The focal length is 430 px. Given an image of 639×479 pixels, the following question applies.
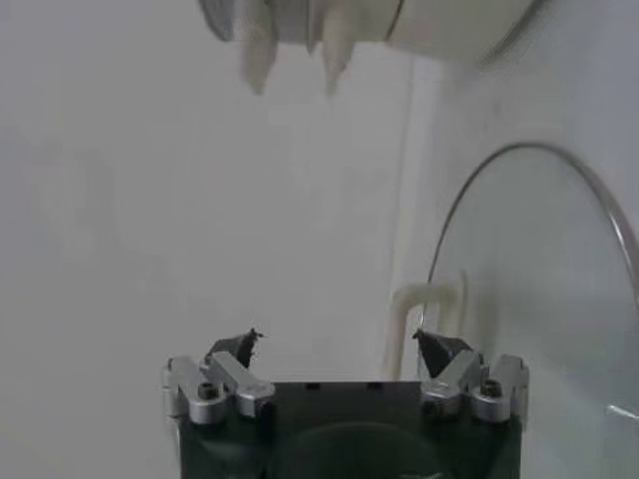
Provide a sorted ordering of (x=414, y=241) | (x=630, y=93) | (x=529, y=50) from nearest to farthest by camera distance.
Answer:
(x=630, y=93) → (x=529, y=50) → (x=414, y=241)

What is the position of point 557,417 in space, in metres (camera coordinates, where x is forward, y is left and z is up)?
(0.212, -0.118, -0.088)

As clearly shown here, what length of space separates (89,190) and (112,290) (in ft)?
0.445

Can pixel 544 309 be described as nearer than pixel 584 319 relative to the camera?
No

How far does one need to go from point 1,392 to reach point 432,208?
1.995 ft

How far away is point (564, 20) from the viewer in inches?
9.51

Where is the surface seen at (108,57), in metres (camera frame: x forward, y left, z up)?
(0.547, 0.273, 0.235)

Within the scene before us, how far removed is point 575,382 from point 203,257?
471 millimetres

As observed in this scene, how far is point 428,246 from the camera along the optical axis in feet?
1.509

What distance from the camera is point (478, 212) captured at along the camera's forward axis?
33.6cm

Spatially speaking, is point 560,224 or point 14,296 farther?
point 14,296

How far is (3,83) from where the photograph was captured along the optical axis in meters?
0.536

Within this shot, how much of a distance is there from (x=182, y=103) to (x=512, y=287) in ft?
1.533

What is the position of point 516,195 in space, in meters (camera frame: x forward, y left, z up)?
(0.277, -0.127, 0.028)

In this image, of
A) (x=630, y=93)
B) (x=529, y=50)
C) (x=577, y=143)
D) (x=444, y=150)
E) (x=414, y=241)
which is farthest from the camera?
(x=414, y=241)

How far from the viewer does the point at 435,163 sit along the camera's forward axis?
18.19 inches

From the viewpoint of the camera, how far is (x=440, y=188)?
0.440 meters

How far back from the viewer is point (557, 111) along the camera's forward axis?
9.46 inches

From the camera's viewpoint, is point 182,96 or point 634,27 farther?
point 182,96

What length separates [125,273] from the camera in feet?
1.864

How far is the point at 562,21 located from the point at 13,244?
0.633m

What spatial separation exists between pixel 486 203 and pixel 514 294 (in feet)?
0.269

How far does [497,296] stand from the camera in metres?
0.287
